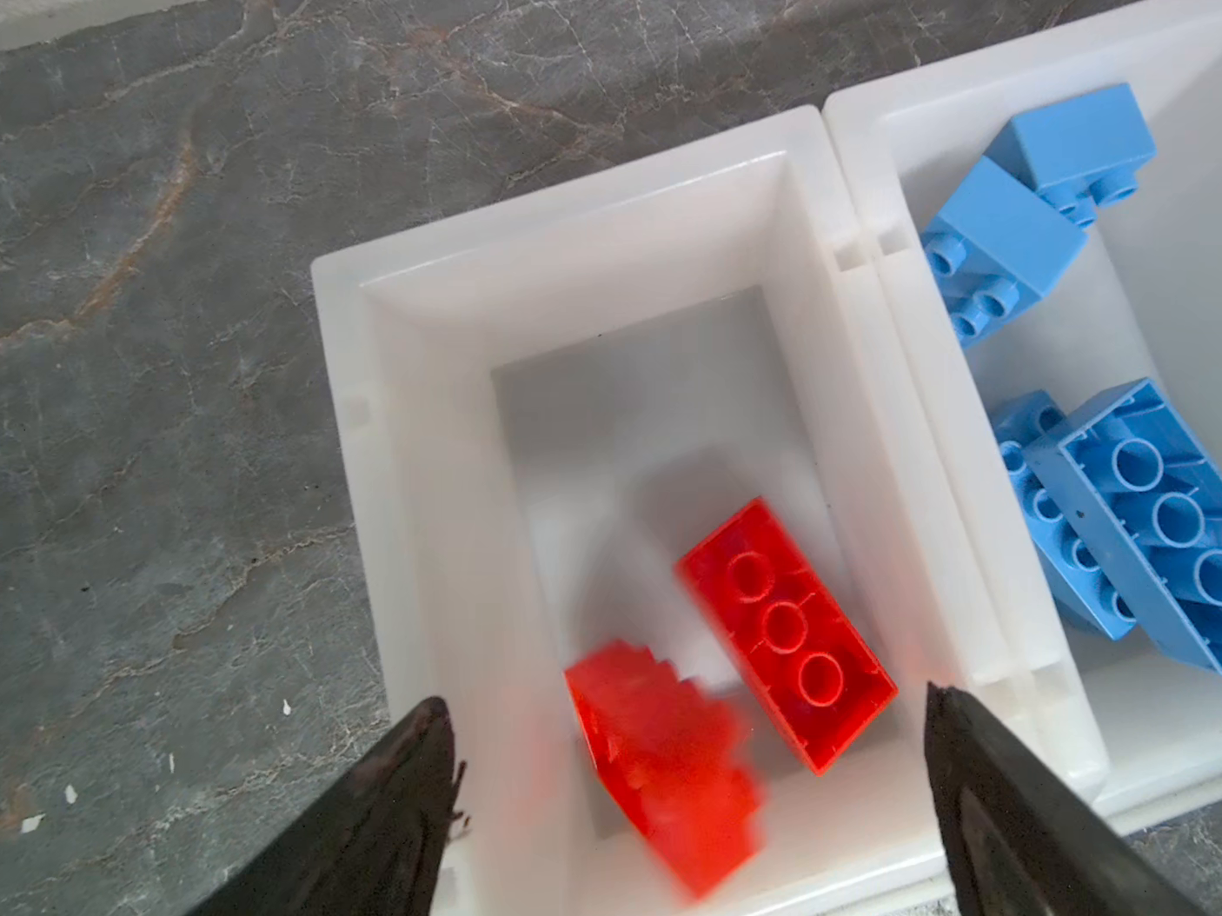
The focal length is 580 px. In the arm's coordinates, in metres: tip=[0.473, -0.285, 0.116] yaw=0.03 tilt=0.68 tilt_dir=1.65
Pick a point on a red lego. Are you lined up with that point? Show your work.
Red lego: pixel (816, 677)
Going straight down, the gripper lands at: (704, 641)
Error right in the image ≈ 0.032 m
Error up in the image ≈ -0.006 m
Image right, in the arm's axes = (cos(yaw), sin(yaw)) = (cos(0.03), sin(0.03)) = (1.000, 0.030)
Image up, in the arm's axes = (-sin(yaw), cos(yaw)) = (-0.030, 1.000)
Move = error right × image right + error up × image up = 0.032 × (1.000, 0.030) + (-0.006) × (-0.030, 1.000) = (0.032, -0.005) m
New position = tip + move = (0.473, -0.285) + (0.032, -0.005) = (0.505, -0.290) m
Distance to move = √(0.032² + (-0.005)²) = 0.032 m
Lined up (within 0.02 m)? 0.032 ≥ 0.02, so no
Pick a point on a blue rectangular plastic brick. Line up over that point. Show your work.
Blue rectangular plastic brick: pixel (1205, 579)
Going straight down, the gripper lands at: (704, 641)
Error right in the image ≈ 0.130 m
Error up in the image ≈ 0.019 m
Image right, in the arm's axes = (cos(yaw), sin(yaw)) = (cos(0.03), sin(0.03)) = (1.000, 0.030)
Image up, in the arm's axes = (-sin(yaw), cos(yaw)) = (-0.030, 1.000)
Move = error right × image right + error up × image up = 0.130 × (1.000, 0.030) + 0.019 × (-0.030, 1.000) = (0.129, 0.023) m
New position = tip + move = (0.473, -0.285) + (0.129, 0.023) = (0.602, -0.262) m
Distance to move = √(0.129² + 0.023²) = 0.131 m
Lined up before moving (within 0.02 m)? 0.131 ≥ 0.02, so no
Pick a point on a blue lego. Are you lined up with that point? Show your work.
Blue lego: pixel (1077, 144)
Going straight down, the gripper lands at: (704, 641)
Error right in the image ≈ 0.095 m
Error up in the image ≈ 0.117 m
Image right, in the arm's axes = (cos(yaw), sin(yaw)) = (cos(0.03), sin(0.03)) = (1.000, 0.030)
Image up, in the arm's axes = (-sin(yaw), cos(yaw)) = (-0.030, 1.000)
Move = error right × image right + error up × image up = 0.095 × (1.000, 0.030) + 0.117 × (-0.030, 1.000) = (0.091, 0.120) m
New position = tip + move = (0.473, -0.285) + (0.091, 0.120) = (0.564, -0.165) m
Distance to move = √(0.091² + 0.120²) = 0.151 m
Lined up (within 0.02 m)? 0.151 ≥ 0.02, so no
